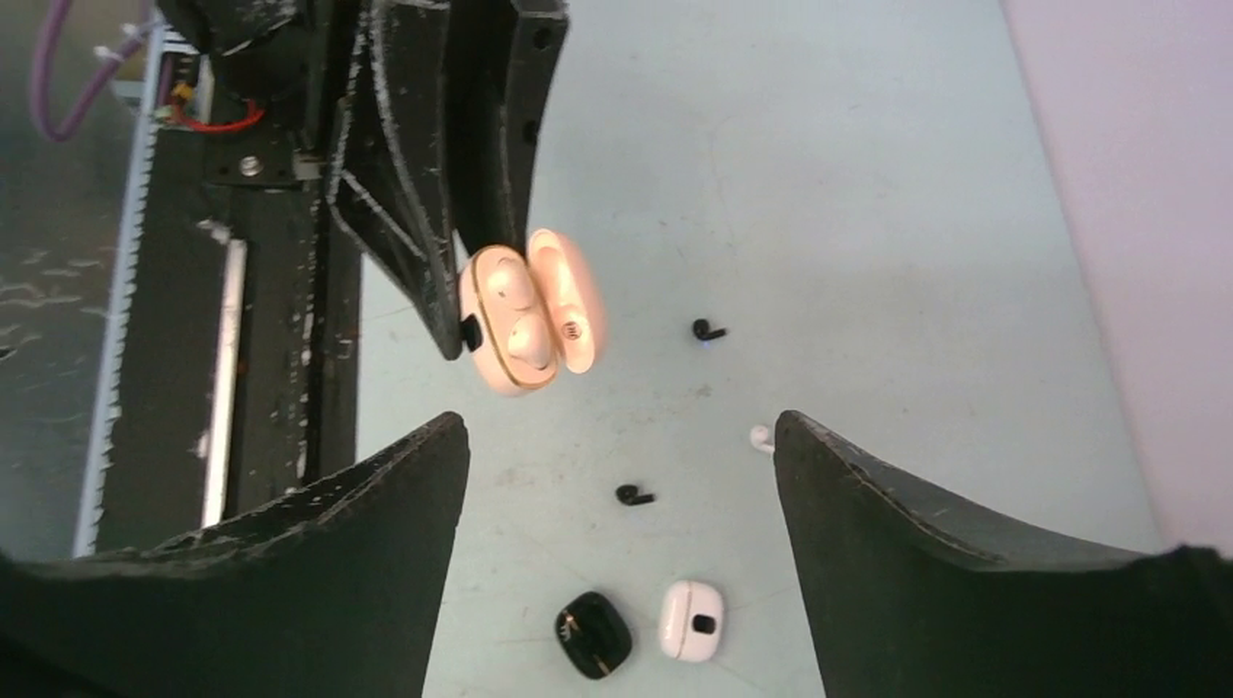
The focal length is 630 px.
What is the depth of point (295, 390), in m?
0.444
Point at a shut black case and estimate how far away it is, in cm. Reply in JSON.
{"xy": [592, 634], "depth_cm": 42.3}
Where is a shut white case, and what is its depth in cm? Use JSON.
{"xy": [691, 623], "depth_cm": 44.1}
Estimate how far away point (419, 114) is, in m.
0.201
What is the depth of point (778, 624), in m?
0.475
